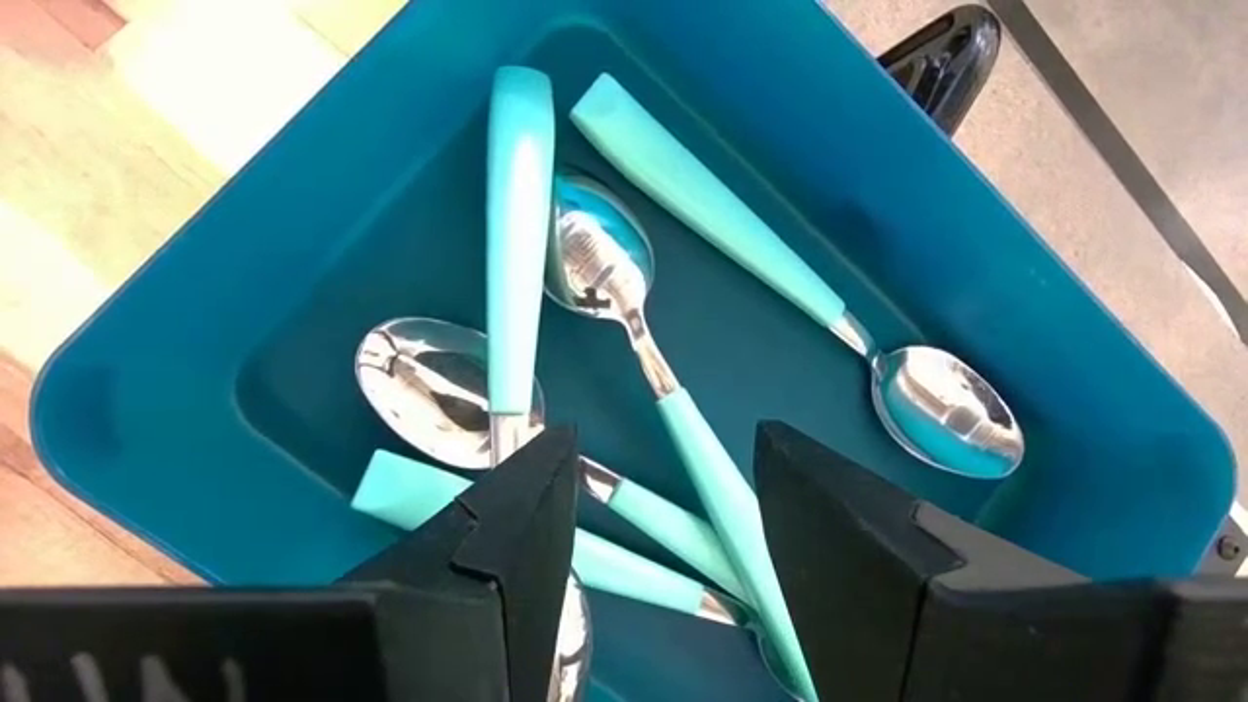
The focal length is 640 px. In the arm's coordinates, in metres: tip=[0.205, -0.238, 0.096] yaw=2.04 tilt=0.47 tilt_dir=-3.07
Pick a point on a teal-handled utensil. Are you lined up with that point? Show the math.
Teal-handled utensil: pixel (942, 410)
Where the gripper would land: (593, 427)
Gap right in the image ≈ 0.119 m
Gap up in the image ≈ 0.006 m
Image right, in the arm's axes = (cos(yaw), sin(yaw)) = (cos(2.04), sin(2.04)) = (-0.452, 0.892)
Image up, in the arm's axes = (-sin(yaw), cos(yaw)) = (-0.892, -0.452)
Move = gap right · image right + gap up · image up = 0.119 · (-0.452, 0.892) + 0.006 · (-0.892, -0.452) = (-0.059, 0.103) m
Goal = tip + move = (0.205, -0.238) + (-0.059, 0.103) = (0.146, -0.135) m
Length of the move = √((-0.059)² + 0.103²) = 0.119 m
Lined up (within 0.02 m)? 0.119 ≥ 0.02, so no
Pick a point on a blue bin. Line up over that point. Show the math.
Blue bin: pixel (209, 431)
Where the gripper would land: (593, 427)
Gap right in the image ≈ -0.108 m
Gap up in the image ≈ 0.000 m
Image right, in the arm's axes = (cos(yaw), sin(yaw)) = (cos(2.04), sin(2.04)) = (-0.452, 0.892)
Image up, in the arm's axes = (-sin(yaw), cos(yaw)) = (-0.892, -0.452)
Move = gap right · image right + gap up · image up = -0.108 · (-0.452, 0.892) + 0.000 · (-0.892, -0.452) = (0.049, -0.096) m
Goal = tip + move = (0.205, -0.238) + (0.049, -0.096) = (0.254, -0.334) m
Length of the move = √(0.049² + (-0.096)²) = 0.108 m
Already lined up (within 0.02 m)? 0.108 ≥ 0.02, so no
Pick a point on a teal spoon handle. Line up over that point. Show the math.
Teal spoon handle: pixel (613, 119)
Where the gripper would land: (593, 427)
Gap right in the image ≈ 0.001 m
Gap up in the image ≈ 0.093 m
Image right, in the arm's axes = (cos(yaw), sin(yaw)) = (cos(2.04), sin(2.04)) = (-0.452, 0.892)
Image up, in the arm's axes = (-sin(yaw), cos(yaw)) = (-0.892, -0.452)
Move = gap right · image right + gap up · image up = 0.001 · (-0.452, 0.892) + 0.093 · (-0.892, -0.452) = (-0.083, -0.041) m
Goal = tip + move = (0.205, -0.238) + (-0.083, -0.041) = (0.122, -0.279) m
Length of the move = √((-0.083)² + (-0.041)²) = 0.093 m
Already lined up (within 0.02 m)? 0.093 ≥ 0.02, so no
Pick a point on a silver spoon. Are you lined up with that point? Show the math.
Silver spoon: pixel (599, 260)
Where the gripper would land: (593, 427)
Gap right in the image ≈ -0.001 m
Gap up in the image ≈ 0.052 m
Image right, in the arm's axes = (cos(yaw), sin(yaw)) = (cos(2.04), sin(2.04)) = (-0.452, 0.892)
Image up, in the arm's axes = (-sin(yaw), cos(yaw)) = (-0.892, -0.452)
Move = gap right · image right + gap up · image up = -0.001 · (-0.452, 0.892) + 0.052 · (-0.892, -0.452) = (-0.046, -0.024) m
Goal = tip + move = (0.205, -0.238) + (-0.046, -0.024) = (0.159, -0.262) m
Length of the move = √((-0.046)² + (-0.024)²) = 0.052 m
Lined up (within 0.02 m)? 0.052 ≥ 0.02, so no
